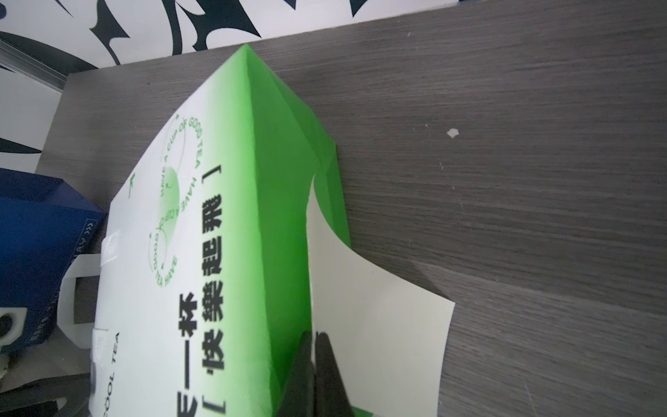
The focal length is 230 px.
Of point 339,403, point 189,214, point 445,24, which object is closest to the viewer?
point 339,403

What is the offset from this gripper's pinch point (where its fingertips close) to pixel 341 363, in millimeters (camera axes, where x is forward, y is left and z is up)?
(33, -10, -28)

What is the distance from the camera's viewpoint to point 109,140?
14.50 inches

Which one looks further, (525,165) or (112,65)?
(112,65)

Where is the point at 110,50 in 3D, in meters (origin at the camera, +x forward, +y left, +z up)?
(0.375, 0.339, 0.240)

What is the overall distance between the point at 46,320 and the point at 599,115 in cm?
59.7

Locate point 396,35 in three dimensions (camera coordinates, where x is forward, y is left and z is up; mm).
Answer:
(218, -70, 152)

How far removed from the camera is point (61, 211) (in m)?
0.280

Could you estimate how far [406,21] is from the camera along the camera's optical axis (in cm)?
21.8

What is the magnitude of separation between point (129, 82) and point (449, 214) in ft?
1.633

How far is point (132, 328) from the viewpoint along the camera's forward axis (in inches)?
6.59

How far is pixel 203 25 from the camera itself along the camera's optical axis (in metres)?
0.292

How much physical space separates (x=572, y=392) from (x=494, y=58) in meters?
0.209

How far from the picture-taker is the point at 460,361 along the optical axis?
0.488 ft

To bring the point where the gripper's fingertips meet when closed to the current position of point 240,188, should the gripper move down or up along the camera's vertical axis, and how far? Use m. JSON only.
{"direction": "up", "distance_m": 0.060}

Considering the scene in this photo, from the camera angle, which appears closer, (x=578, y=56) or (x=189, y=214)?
(x=189, y=214)

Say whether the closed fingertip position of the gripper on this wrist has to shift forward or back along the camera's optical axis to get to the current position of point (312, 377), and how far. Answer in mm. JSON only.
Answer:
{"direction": "back", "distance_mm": 25}

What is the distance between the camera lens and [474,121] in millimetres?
175

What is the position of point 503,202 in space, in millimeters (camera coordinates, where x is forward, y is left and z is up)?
(158, -123, 5)

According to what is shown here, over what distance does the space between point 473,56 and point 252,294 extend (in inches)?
8.97

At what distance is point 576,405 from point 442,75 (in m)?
0.215

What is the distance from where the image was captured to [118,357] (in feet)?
0.589

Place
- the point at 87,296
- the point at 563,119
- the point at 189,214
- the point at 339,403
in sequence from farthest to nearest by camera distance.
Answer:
the point at 87,296, the point at 563,119, the point at 189,214, the point at 339,403

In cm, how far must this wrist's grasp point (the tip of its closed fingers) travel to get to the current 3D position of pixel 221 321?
4.3

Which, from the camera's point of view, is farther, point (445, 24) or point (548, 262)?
point (445, 24)

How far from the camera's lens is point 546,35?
17.0cm

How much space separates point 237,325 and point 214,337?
1.5 centimetres
